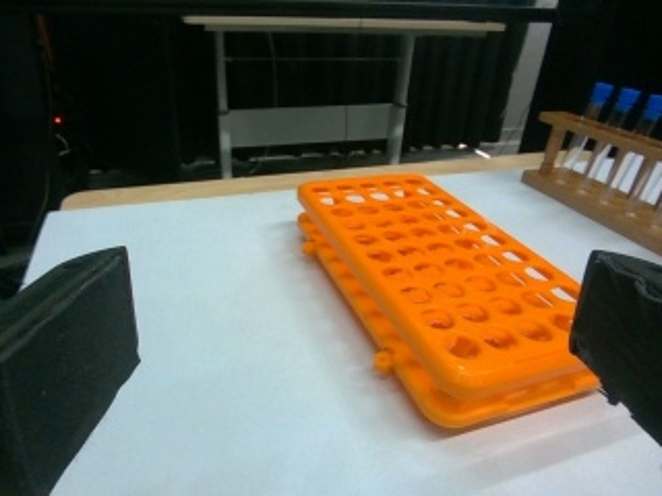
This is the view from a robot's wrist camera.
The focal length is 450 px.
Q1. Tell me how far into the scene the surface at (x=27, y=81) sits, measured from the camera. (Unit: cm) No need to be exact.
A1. 120 cm

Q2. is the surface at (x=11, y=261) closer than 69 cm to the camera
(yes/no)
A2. no

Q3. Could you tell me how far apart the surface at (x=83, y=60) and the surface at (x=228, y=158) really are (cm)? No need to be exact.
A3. 67 cm

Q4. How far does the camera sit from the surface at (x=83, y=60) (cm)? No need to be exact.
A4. 170 cm

